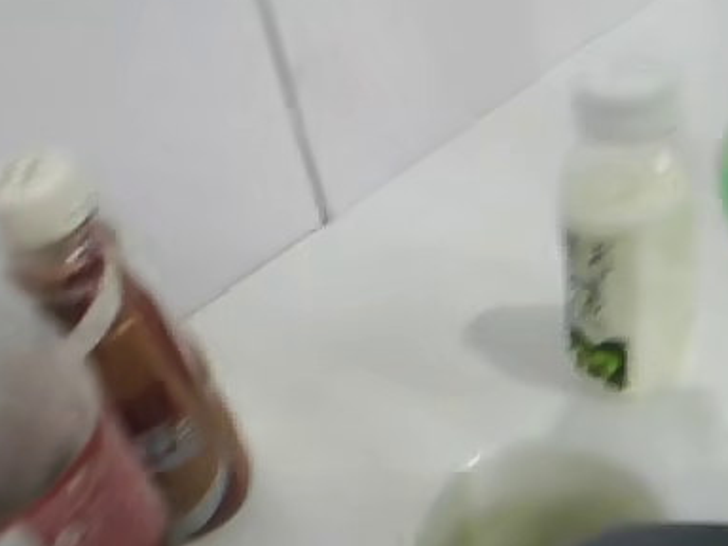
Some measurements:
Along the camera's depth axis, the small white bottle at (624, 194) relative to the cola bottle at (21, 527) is farther.
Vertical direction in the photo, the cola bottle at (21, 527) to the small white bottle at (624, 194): up.
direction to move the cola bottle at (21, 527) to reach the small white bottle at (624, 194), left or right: right
